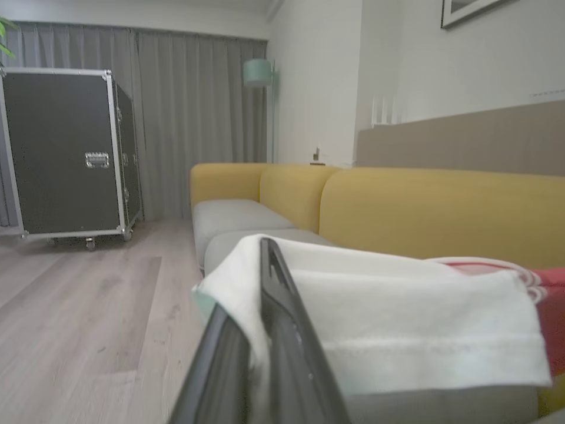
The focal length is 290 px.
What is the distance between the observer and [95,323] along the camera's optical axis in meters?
1.153

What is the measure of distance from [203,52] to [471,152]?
2973mm

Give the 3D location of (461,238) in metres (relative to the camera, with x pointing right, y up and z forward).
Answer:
(0.460, -0.070, 0.774)

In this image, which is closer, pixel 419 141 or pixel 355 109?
pixel 419 141

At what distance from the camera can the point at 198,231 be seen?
1693 mm

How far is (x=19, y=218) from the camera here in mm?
1825

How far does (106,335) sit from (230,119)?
107.82 inches

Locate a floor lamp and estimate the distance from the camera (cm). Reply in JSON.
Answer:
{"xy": [256, 73], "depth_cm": 280.0}

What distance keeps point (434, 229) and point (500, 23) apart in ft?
3.331

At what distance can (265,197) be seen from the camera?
245.7 centimetres

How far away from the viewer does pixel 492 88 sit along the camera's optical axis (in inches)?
50.44

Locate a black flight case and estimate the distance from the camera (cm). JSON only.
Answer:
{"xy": [63, 153], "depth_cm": 187.0}

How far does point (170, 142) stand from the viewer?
312.4 centimetres

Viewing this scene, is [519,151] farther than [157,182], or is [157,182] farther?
[157,182]

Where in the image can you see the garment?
(409, 318)

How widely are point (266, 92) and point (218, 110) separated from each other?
24.23 inches

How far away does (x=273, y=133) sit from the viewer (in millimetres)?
3257

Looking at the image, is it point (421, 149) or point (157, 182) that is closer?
point (421, 149)

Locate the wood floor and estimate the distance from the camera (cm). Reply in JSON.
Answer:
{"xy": [27, 318], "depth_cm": 113.7}

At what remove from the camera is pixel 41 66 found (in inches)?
102.93

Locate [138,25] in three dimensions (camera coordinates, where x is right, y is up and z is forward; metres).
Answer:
(-1.461, 1.902, 2.821)
